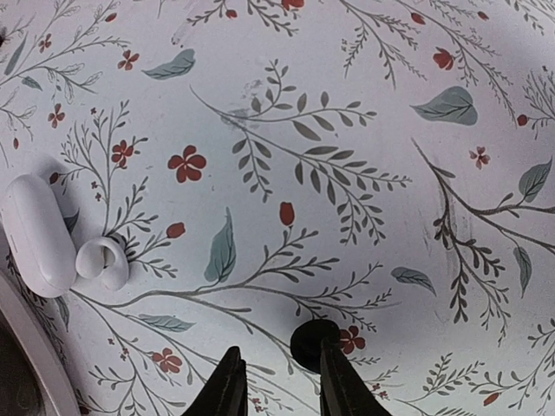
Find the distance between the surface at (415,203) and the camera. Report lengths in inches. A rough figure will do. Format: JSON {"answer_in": 5}
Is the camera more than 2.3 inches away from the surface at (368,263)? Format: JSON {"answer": true}
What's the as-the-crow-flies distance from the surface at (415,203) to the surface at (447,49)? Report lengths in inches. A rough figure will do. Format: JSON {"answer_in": 3}
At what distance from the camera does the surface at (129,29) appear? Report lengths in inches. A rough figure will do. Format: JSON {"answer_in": 5}
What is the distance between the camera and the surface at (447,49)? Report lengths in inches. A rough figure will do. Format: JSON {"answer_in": 4}
